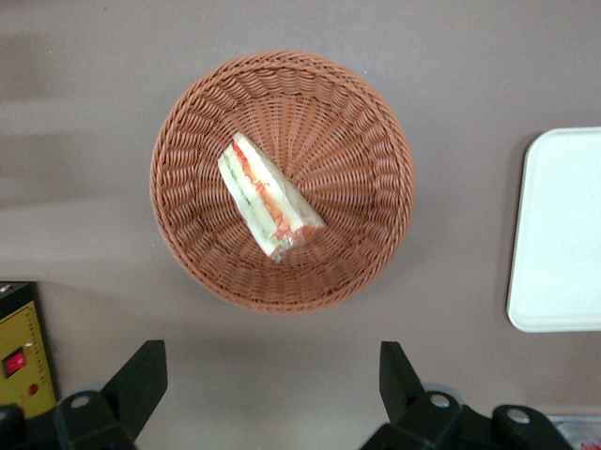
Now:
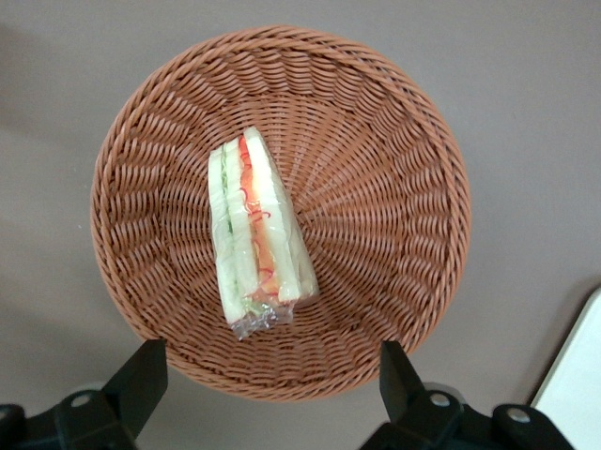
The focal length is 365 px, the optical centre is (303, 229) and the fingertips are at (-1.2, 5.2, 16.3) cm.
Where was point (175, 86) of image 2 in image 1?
[178, 127]
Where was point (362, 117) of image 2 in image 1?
[307, 94]
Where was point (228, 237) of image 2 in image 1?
[249, 207]
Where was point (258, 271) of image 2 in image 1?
[274, 219]
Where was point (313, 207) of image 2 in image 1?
[299, 169]
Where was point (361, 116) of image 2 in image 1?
[306, 94]
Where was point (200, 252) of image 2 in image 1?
[237, 230]
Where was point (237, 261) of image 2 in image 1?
[258, 218]
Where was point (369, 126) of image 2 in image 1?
[315, 98]
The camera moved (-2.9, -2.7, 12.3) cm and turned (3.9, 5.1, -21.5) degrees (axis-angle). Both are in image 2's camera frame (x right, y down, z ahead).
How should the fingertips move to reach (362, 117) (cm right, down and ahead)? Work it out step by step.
In image 1: (307, 94)
Lens distortion: small
With the camera's turn undone = (307, 94) rotated by (-3.9, -5.1, 21.5) degrees = (319, 126)
Shift in x = 319 - 362 = -43 px
Pixels from centre = 319 - 303 = 16 px
Depth = (focal length * move right - pixels from centre * move ahead) / shift = (365 * (-2.9) - 16 * 12.3) / (-43) = (-1058.5 - 196.8) / (-43) = -1255.3 / (-43) = 29.2 cm
Right of the camera = (x - centre x) * depth / focal length = (362 - 303) * 29.2 / 365 = 4.7 cm
Down from the camera = (y - centre y) * depth / focal length = (117 - 229) * 29.2 / 365 = -9.0 cm
Offset = (right, down, depth) - fingertips = (4.7, -9.0, 29.2) - (-1.2, 5.2, 16.3) = (5.9, -14.2, 12.9) cm
If I closed now, would that point be between the fingertips? no
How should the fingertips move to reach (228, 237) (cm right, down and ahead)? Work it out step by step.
In image 1: (249, 207)
Lens distortion: small
With the camera's turn undone = (249, 207) rotated by (-3.9, -5.1, 21.5) degrees = (224, 207)
Shift in y = 207 - 237 = -30 px
Pixels from centre = 207 - 229 = -22 px
Depth = (focal length * move down - pixels from centre * move ahead) / shift = (365 * (-2.7) - (-22) * 12.3) / (-30) = (-985.5 - (-270.6)) / (-30) = -714.9 / (-30) = 23.8 cm
Right of the camera = (x - centre x) * depth / focal length = (228 - 303) * 23.8 / 365 = -4.9 cm
Down from the camera = (y - centre y) * depth / focal length = (237 - 229) * 23.8 / 365 = 0.5 cm
Offset = (right, down, depth) - fingertips = (-4.9, 0.5, 23.8) - (-1.2, 5.2, 16.3) = (-3.7, -4.7, 7.5) cm
If I closed now, would that point be between the fingertips? no
